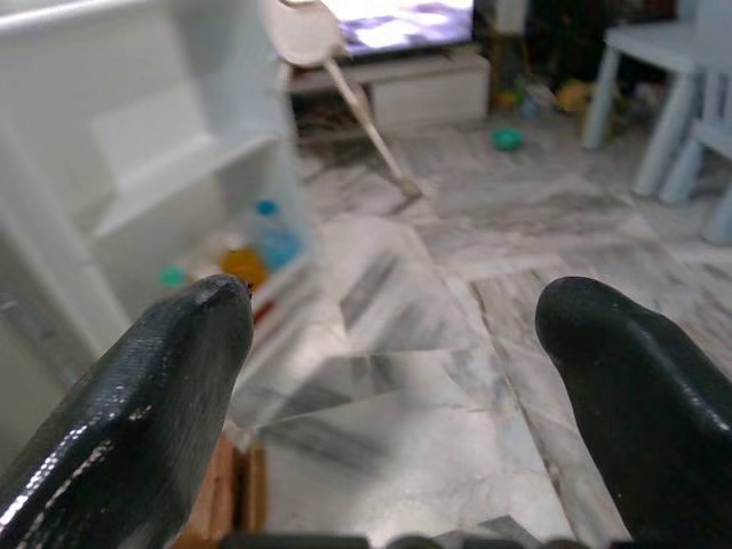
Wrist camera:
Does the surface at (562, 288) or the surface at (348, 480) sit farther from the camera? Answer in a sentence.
Of the surface at (562, 288) and the surface at (348, 480), the more distant from the viewpoint is the surface at (348, 480).
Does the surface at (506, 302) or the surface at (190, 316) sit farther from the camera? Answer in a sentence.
Of the surface at (506, 302) and the surface at (190, 316), the more distant from the viewpoint is the surface at (506, 302).
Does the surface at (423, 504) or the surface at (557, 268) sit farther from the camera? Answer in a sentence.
Of the surface at (423, 504) and the surface at (557, 268), the more distant from the viewpoint is the surface at (557, 268).
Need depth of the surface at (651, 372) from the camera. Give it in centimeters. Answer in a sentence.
The surface at (651, 372) lies at roughly 7.1 centimetres from the camera.
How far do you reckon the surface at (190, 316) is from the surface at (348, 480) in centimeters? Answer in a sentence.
A straight line from the surface at (190, 316) to the surface at (348, 480) would be 92.6 centimetres long.
